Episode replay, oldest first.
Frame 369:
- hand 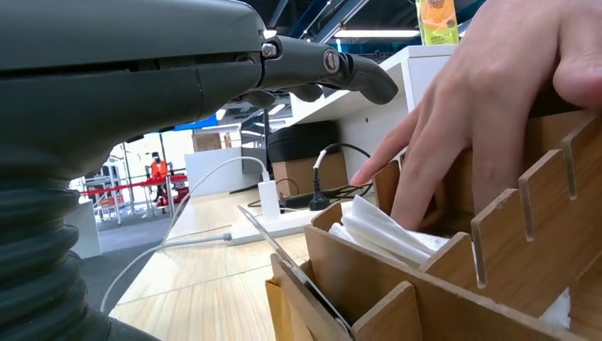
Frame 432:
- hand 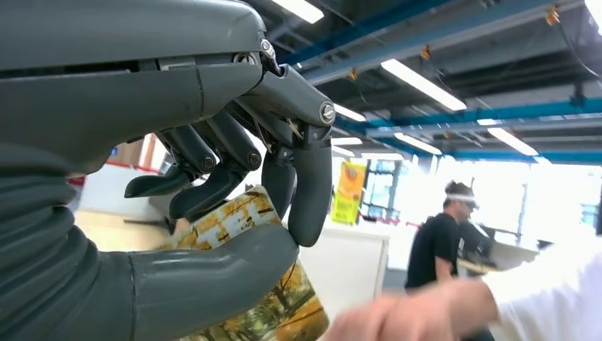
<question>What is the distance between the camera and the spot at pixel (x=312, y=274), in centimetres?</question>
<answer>48.6</answer>
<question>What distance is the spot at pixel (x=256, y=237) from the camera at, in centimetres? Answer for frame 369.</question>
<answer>46.4</answer>
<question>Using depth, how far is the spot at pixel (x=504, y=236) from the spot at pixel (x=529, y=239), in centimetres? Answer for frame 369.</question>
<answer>1.2</answer>
